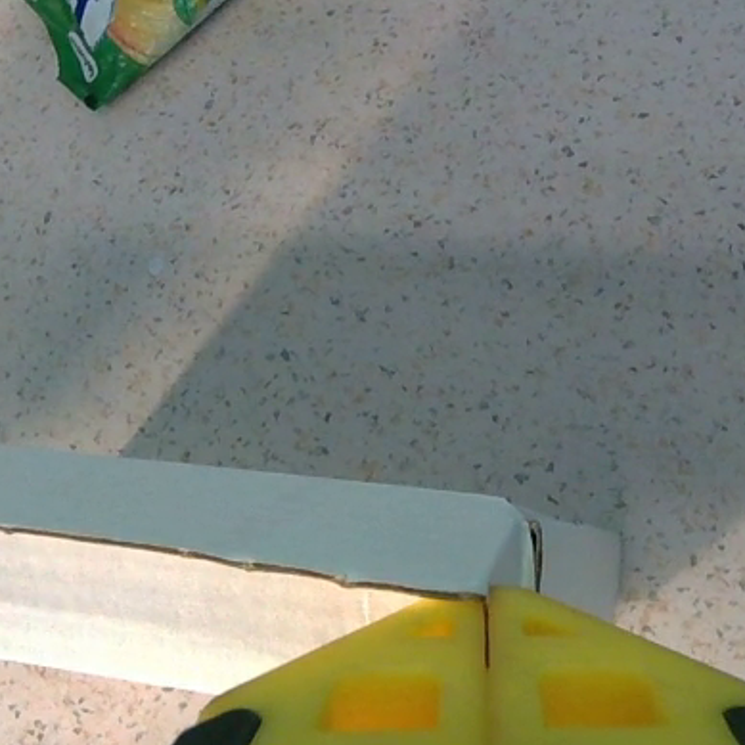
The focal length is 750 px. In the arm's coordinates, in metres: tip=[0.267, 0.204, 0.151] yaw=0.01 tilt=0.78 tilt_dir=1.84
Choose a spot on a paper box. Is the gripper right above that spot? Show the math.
Paper box: at (106, 565)
Spot straight below the gripper: (600, 600)
Gap right in the image ≈ -0.059 m
Gap up in the image ≈ 0.009 m
Image right, in the arm's axes = (cos(yaw), sin(yaw)) = (cos(0.01), sin(0.01)) = (1.000, 0.010)
Image up, in the arm's axes = (-sin(yaw), cos(yaw)) = (-0.010, 1.000)
Move = gap right × image right + gap up × image up = -0.059 × (1.000, 0.010) + 0.009 × (-0.010, 1.000) = (-0.059, 0.008) m
Target = tip + move = (0.267, 0.204) + (-0.059, 0.008) = (0.208, 0.212) m
Distance to move = √((-0.059)² + 0.008²) = 0.060 m
Lined up (within 0.02 m)? 0.060 ≥ 0.02, so no
